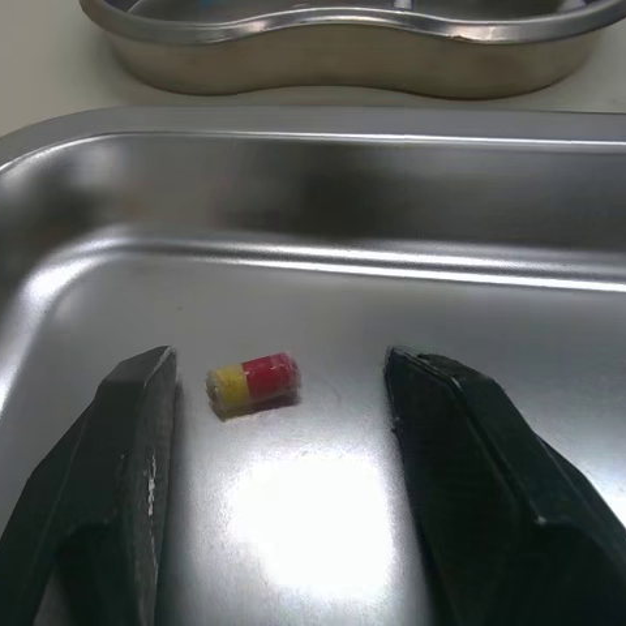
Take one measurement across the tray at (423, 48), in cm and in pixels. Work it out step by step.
Real size ≈ 13.8 cm
Opposite edges: (115, 48), (591, 48)
Size in the image = 591 − 115 = 476 px
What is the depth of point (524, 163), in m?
0.11
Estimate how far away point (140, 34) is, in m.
0.15
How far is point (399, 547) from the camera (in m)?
0.09
